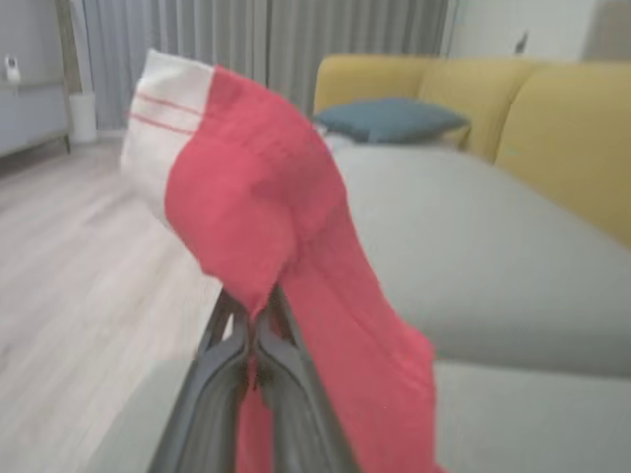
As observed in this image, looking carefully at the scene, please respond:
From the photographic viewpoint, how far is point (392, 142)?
1583 millimetres

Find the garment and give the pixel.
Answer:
[256,206]

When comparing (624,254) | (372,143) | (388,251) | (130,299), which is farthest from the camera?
(372,143)

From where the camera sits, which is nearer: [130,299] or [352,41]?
[130,299]

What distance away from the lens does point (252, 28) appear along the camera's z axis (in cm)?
330.4

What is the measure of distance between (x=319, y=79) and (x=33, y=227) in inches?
80.67

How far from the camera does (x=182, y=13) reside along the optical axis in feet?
10.594

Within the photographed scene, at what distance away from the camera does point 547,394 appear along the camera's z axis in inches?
15.63

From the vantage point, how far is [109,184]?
6.560 feet

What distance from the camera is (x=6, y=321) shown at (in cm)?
91.1

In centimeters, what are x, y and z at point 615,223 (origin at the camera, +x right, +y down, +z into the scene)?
(64.5, -2.6, 94.5)

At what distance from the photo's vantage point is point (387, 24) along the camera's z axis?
3.354 meters

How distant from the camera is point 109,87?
3436 mm

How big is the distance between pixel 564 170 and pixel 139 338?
47.40 inches

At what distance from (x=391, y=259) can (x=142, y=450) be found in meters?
0.489

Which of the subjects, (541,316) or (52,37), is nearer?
(541,316)

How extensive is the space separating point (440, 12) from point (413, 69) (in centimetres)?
106.2

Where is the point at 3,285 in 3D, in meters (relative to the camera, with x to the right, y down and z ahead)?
(-0.959, 0.148, 1.055)
